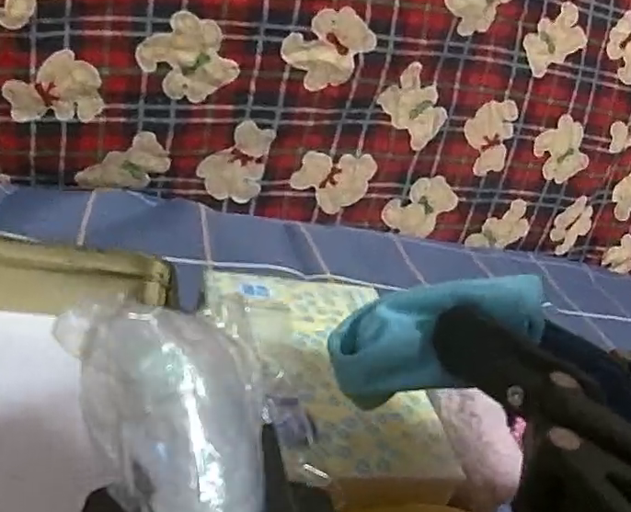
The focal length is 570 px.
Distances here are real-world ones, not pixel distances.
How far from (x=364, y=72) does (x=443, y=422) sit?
1.037ft

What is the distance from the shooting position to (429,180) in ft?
1.728

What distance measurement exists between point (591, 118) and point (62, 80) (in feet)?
1.661

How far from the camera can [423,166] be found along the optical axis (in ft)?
1.694

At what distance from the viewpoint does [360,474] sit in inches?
6.82

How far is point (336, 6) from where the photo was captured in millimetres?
408

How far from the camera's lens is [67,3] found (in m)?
0.341

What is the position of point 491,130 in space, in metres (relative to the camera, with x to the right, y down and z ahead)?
(0.173, -0.121, 0.517)

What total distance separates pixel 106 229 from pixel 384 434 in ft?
0.889

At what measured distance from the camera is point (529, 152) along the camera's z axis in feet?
1.767

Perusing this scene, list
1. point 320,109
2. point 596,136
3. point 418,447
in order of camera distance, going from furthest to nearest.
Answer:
1. point 596,136
2. point 320,109
3. point 418,447

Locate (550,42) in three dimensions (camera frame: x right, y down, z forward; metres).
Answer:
(0.235, -0.206, 0.487)

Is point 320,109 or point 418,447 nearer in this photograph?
point 418,447

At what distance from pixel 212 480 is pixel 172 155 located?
0.388 meters

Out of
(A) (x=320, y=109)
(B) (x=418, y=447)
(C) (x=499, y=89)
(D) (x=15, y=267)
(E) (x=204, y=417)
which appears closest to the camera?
(E) (x=204, y=417)

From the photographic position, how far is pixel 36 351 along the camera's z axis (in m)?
0.241

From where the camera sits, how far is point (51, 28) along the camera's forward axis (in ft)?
1.135

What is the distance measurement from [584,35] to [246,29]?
0.341 metres

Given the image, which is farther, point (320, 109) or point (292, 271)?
point (320, 109)

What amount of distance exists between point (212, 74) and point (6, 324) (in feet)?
0.807

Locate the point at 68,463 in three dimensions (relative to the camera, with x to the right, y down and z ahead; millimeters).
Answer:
(-94, 81, 192)

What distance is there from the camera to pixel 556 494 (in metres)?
0.090

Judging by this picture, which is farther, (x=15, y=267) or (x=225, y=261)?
(x=225, y=261)
